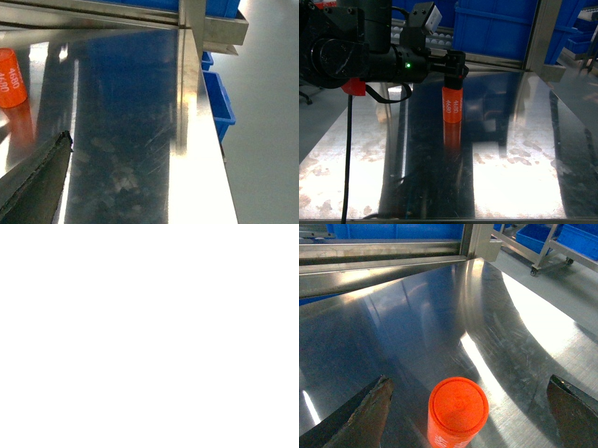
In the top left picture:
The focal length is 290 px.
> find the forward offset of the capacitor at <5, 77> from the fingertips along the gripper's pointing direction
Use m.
0.288 m
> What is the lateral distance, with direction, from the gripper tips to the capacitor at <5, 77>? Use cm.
24.5 cm to the left
